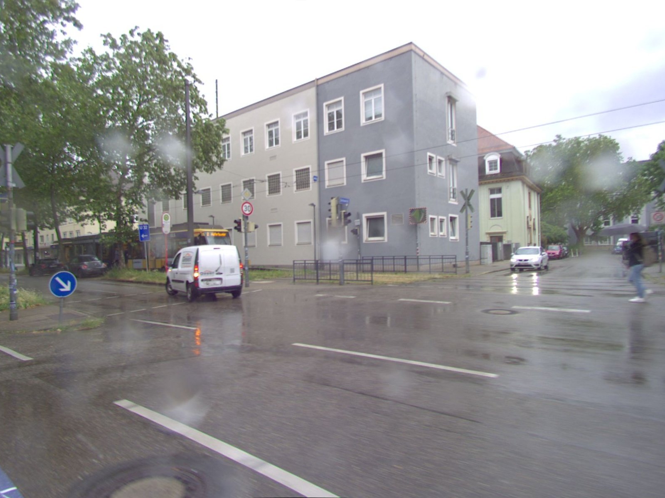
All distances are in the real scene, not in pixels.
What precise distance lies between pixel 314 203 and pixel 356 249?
15.5 ft

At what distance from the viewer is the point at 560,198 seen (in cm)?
7427

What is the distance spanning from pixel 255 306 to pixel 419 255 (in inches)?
580

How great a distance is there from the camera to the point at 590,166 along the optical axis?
240 feet

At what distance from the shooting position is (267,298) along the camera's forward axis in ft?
43.8

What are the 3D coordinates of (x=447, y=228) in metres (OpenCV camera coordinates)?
(7.67, -1.31, 28.31)

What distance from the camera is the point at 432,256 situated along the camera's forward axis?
26232 mm

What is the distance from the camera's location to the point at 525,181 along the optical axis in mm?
51600

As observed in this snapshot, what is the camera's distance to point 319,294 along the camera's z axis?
13838mm

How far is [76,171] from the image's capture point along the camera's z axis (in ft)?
102

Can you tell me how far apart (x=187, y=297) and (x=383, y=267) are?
51.4 ft

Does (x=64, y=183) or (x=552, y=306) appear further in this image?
(x=64, y=183)

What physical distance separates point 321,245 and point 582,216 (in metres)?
62.9

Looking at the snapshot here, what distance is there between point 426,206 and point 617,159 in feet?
210

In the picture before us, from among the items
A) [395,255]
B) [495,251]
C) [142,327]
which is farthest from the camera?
[495,251]

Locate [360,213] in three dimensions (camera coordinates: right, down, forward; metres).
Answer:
(1.81, -2.24, 26.91)

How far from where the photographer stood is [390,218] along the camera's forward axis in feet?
84.3

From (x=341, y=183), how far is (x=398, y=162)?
438 centimetres

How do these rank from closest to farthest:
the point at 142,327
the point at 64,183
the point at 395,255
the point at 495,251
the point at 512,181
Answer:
the point at 142,327, the point at 395,255, the point at 64,183, the point at 495,251, the point at 512,181

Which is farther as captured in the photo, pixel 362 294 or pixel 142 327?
pixel 142 327

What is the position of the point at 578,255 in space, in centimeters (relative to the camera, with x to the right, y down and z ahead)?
(3622, 85, 6413)

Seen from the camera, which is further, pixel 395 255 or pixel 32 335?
pixel 395 255

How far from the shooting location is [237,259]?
13032mm
